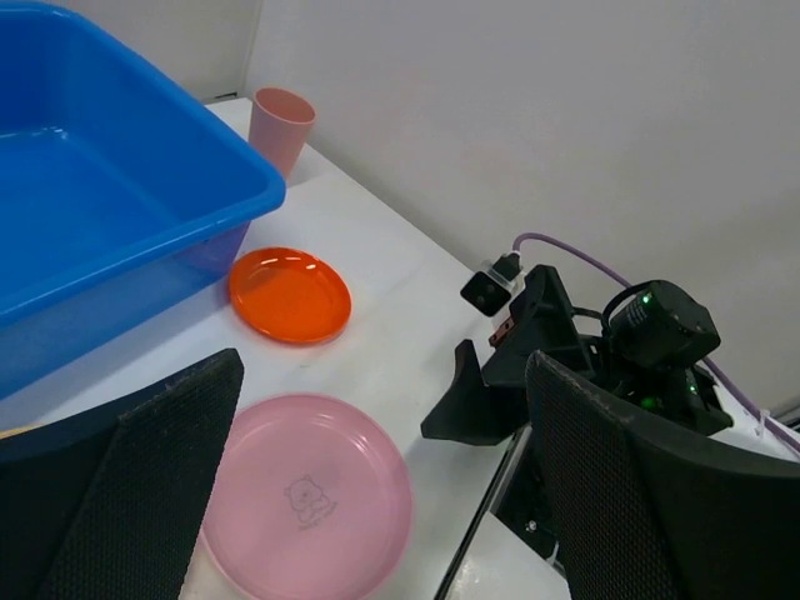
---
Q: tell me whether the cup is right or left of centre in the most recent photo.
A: left
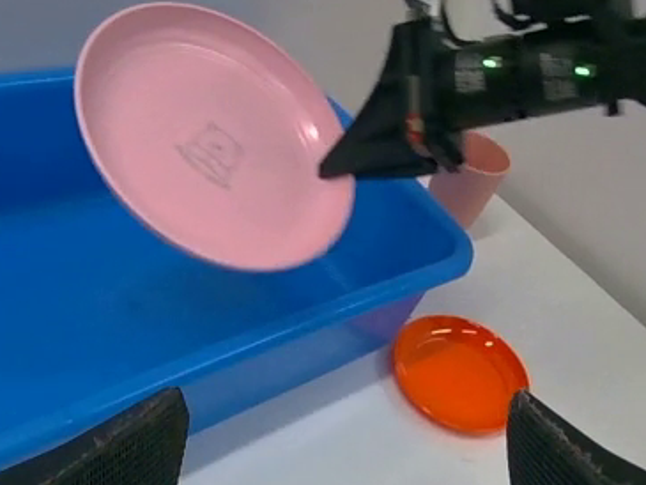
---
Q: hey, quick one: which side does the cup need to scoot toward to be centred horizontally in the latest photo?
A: left
